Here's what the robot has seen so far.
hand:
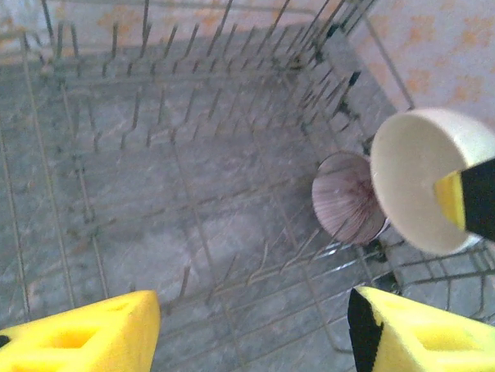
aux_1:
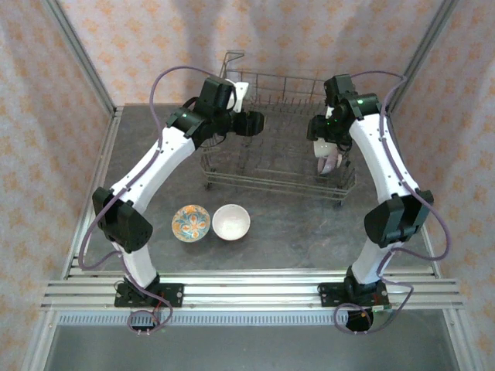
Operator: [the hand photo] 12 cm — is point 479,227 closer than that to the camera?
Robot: no
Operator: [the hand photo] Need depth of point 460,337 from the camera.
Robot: Around 6.6 cm.
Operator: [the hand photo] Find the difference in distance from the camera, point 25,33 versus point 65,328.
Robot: Approximately 30.5 cm.
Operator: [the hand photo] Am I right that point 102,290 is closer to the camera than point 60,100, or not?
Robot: yes
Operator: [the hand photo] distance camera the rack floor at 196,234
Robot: Estimated at 39.7 cm.
